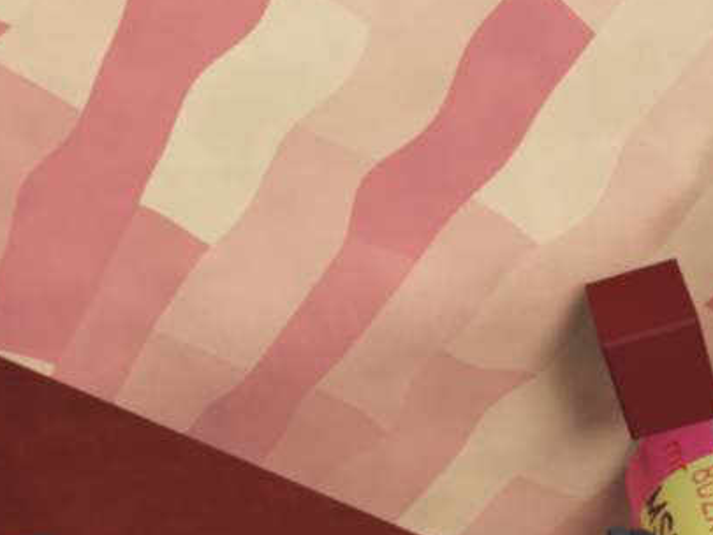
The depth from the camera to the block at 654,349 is 13 inches.
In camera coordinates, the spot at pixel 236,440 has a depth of 16 inches.
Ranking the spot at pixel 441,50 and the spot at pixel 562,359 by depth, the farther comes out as the spot at pixel 562,359.
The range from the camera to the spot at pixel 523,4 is 12 inches.
